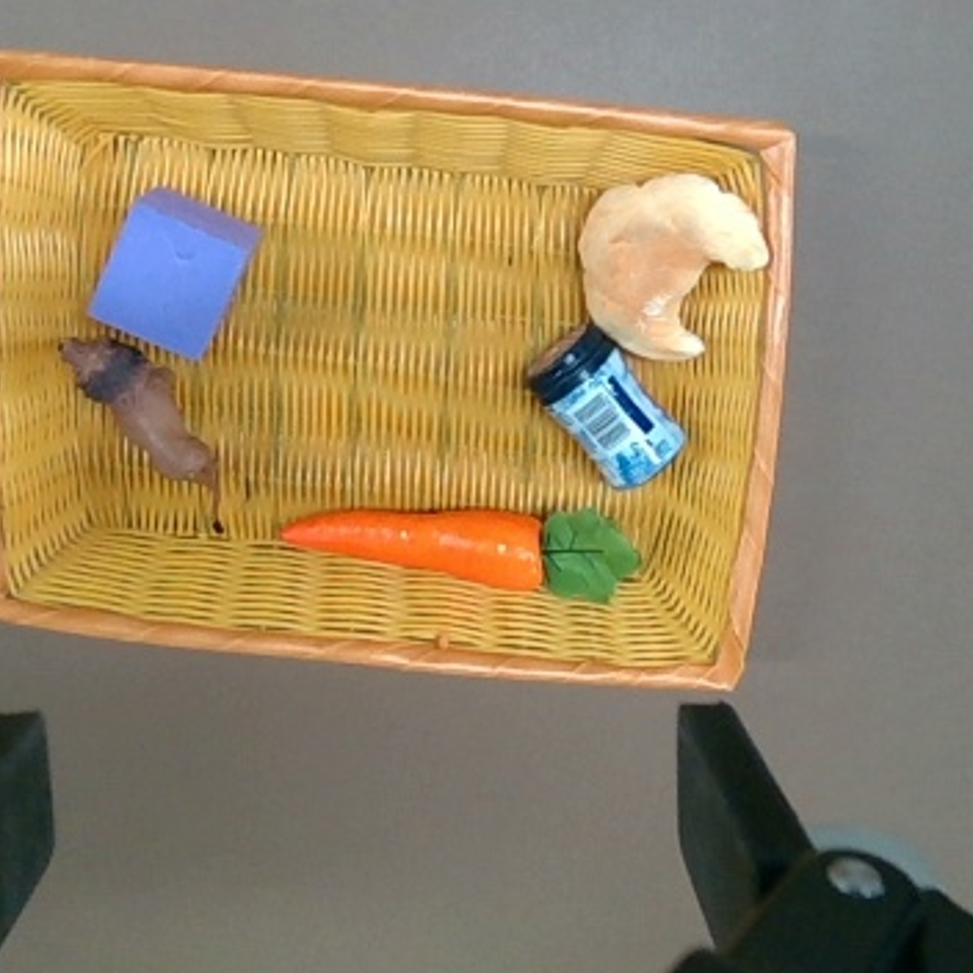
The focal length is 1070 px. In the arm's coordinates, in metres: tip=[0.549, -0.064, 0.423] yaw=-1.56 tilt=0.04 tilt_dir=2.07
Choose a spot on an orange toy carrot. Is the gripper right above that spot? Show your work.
Orange toy carrot: at (490, 548)
Going straight down, the gripper lands at: (437, 340)
Offset right in the picture ≈ 0.027 m
Offset up in the picture ≈ -0.106 m
Picture right, in the arm's axes = (cos(yaw), sin(yaw)) = (cos(-1.56), sin(-1.56)) = (0.011, -1.000)
Picture up, in the arm's axes = (-sin(yaw), cos(yaw)) = (1.000, 0.011)
Move = offset right × picture right + offset up × picture up = 0.027 × (0.011, -1.000) + (-0.106) × (1.000, 0.011) = (-0.106, -0.028) m
New position = tip + move = (0.549, -0.064) + (-0.106, -0.028) = (0.443, -0.092) m
Distance to move = √((-0.106)² + (-0.028)²) = 0.110 m
Lined up (within 0.02 m)? 0.110 ≥ 0.02, so no
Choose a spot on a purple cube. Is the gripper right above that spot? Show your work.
Purple cube: at (183, 252)
Going straight down, the gripper lands at: (437, 340)
Offset right in the picture ≈ -0.119 m
Offset up in the picture ≈ 0.052 m
Picture right, in the arm's axes = (cos(yaw), sin(yaw)) = (cos(-1.56), sin(-1.56)) = (0.011, -1.000)
Picture up, in the arm's axes = (-sin(yaw), cos(yaw)) = (1.000, 0.011)
Move = offset right × picture right + offset up × picture up = -0.119 × (0.011, -1.000) + 0.052 × (1.000, 0.011) = (0.051, 0.120) m
New position = tip + move = (0.549, -0.064) + (0.051, 0.120) = (0.600, 0.056) m
Distance to move = √(0.051² + 0.120²) = 0.130 m
Lined up (within 0.02 m)? 0.130 ≥ 0.02, so no
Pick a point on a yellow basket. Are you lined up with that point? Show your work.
Yellow basket: at (421, 211)
Going straight down, the gripper lands at: (437, 340)
Offset right in the picture ≈ -0.008 m
Offset up in the picture ≈ 0.069 m
Picture right, in the arm's axes = (cos(yaw), sin(yaw)) = (cos(-1.56), sin(-1.56)) = (0.011, -1.000)
Picture up, in the arm's axes = (-sin(yaw), cos(yaw)) = (1.000, 0.011)
Move = offset right × picture right + offset up × picture up = -0.008 × (0.011, -1.000) + 0.069 × (1.000, 0.011) = (0.069, 0.009) m
New position = tip + move = (0.549, -0.064) + (0.069, 0.009) = (0.618, -0.055) m
Distance to move = √(0.069² + 0.009²) = 0.070 m
Lined up (within 0.02 m)? 0.070 ≥ 0.02, so no
